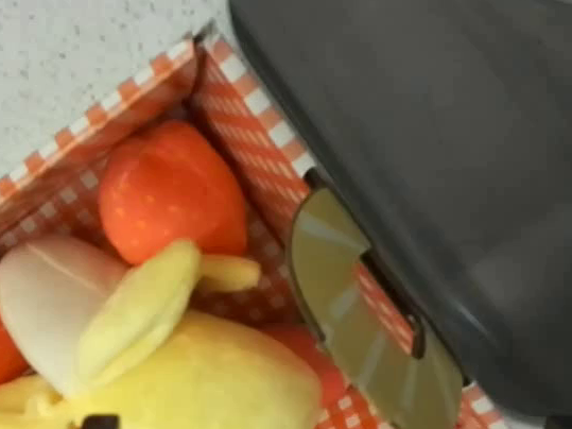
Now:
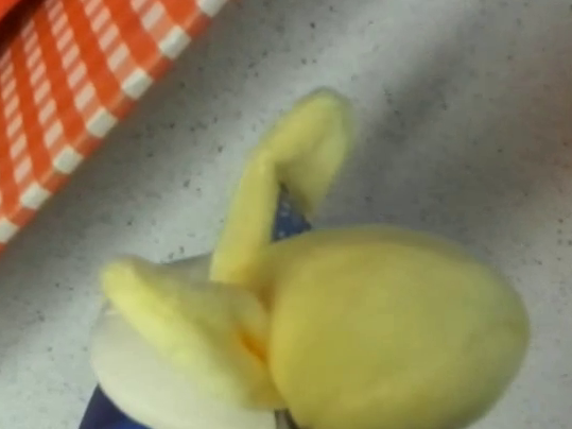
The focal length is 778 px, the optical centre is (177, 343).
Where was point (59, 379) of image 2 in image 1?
out of view
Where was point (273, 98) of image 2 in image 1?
out of view
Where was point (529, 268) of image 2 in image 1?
out of view
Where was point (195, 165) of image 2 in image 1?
out of view
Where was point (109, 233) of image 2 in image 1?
out of view
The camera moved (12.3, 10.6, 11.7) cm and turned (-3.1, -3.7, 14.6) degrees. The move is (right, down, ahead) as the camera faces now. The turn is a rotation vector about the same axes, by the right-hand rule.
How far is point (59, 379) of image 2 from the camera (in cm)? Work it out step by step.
In image 1: out of view, so can't triangulate
Estimated depth ≈ 30.9 cm
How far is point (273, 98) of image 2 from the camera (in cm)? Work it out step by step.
In image 1: out of view, so can't triangulate
Estimated depth ≈ 25.8 cm
